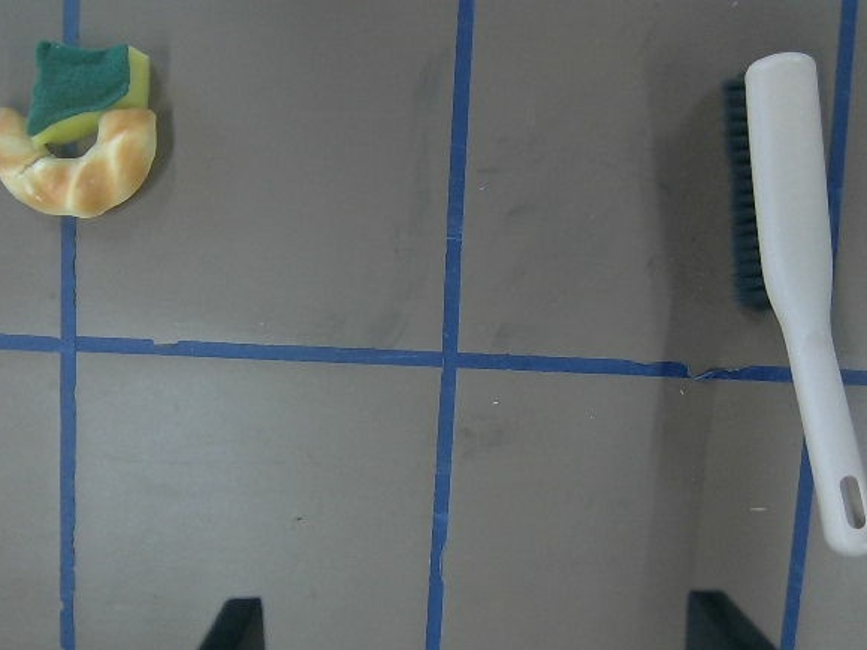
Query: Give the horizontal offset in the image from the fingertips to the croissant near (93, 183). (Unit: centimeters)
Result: 20.7 centimeters to the left.
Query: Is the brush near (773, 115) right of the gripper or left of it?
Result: Right.
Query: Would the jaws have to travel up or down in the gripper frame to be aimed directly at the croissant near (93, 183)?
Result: Up.
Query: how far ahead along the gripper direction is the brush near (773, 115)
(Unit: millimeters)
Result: 236 millimeters.
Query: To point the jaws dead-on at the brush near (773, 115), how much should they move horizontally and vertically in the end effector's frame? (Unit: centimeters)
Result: 18.2 centimeters to the right, 17.2 centimeters up.
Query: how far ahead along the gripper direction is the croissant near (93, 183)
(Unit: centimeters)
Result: 26.4 centimeters.
